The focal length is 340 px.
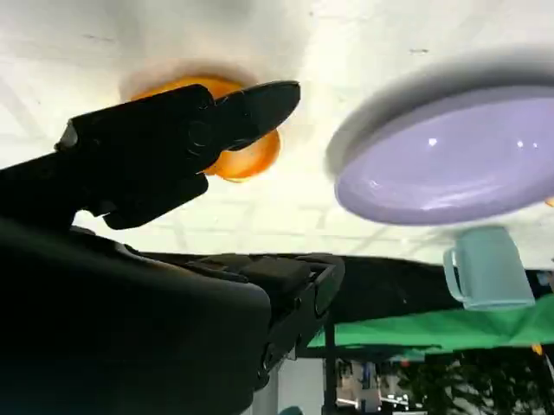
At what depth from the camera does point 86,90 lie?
215 mm

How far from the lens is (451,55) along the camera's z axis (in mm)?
192

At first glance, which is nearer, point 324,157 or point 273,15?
point 273,15

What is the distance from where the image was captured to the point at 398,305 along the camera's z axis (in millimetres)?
921

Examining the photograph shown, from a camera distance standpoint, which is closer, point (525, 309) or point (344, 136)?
point (344, 136)

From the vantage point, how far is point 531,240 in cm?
49.5

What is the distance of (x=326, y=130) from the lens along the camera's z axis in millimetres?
255

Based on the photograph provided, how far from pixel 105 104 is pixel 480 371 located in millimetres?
5259

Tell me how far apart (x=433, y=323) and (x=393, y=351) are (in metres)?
0.478

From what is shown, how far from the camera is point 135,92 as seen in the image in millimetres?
218

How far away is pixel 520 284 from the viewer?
403 millimetres

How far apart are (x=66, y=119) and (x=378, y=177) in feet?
0.836

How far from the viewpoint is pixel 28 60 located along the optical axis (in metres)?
0.193

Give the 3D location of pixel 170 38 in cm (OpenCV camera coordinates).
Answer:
(-5.7, -9.3, 18.1)

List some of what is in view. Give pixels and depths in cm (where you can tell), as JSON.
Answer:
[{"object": "bread", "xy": [251, 160]}, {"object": "plate", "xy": [450, 165], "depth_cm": 29.2}]

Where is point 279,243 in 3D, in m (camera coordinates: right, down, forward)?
(0.002, 0.050, 0.503)

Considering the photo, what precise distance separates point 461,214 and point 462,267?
132 millimetres
